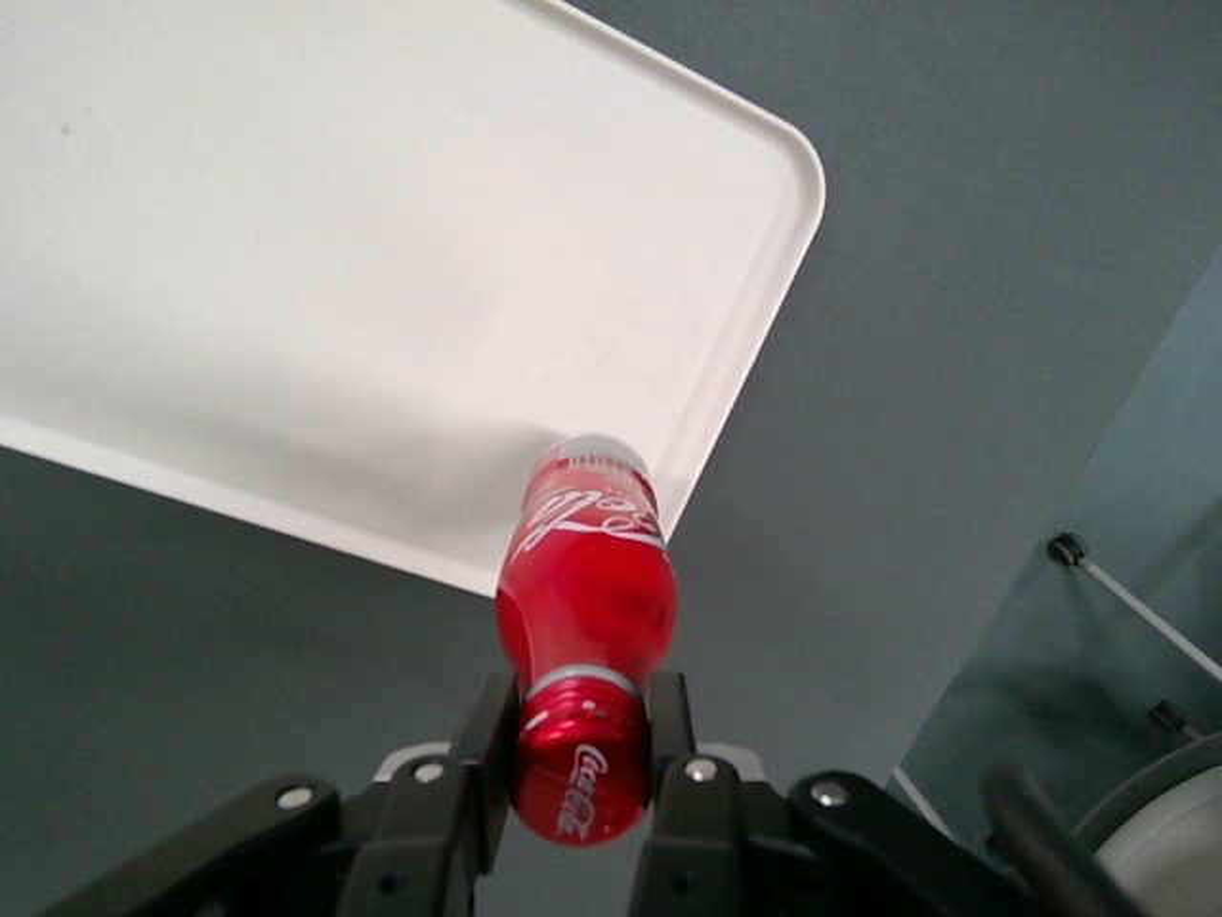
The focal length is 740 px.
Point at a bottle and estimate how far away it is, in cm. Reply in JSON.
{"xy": [583, 575], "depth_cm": 16.5}
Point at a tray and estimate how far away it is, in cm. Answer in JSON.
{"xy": [346, 268], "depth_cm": 31.4}
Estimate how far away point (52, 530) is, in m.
0.328
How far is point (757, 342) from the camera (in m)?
0.355
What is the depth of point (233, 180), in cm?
29.7
